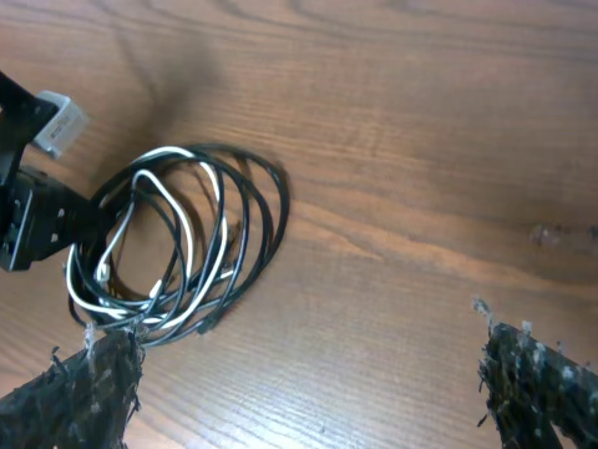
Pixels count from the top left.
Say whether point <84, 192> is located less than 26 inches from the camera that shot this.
Yes.
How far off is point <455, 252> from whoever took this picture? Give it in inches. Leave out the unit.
12
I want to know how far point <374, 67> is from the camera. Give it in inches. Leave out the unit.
14
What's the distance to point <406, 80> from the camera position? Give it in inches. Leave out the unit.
14
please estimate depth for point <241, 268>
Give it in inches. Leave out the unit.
13
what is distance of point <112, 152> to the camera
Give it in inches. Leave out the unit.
17
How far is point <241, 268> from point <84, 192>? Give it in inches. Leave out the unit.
8
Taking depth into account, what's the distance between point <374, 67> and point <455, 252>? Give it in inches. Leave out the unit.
7
